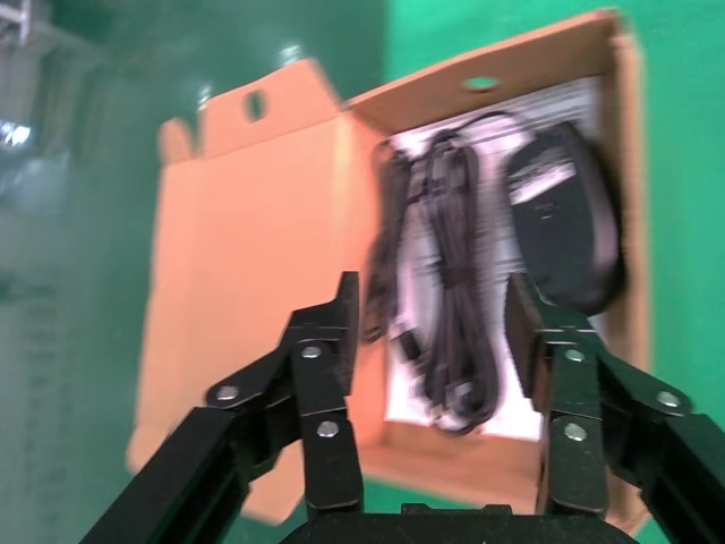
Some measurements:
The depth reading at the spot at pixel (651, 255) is 22.7 cm.
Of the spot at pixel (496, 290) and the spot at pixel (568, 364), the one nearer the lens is the spot at pixel (568, 364).
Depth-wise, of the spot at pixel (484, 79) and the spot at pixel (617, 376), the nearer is the spot at pixel (617, 376).
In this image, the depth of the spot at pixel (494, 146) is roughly 28.5 cm.
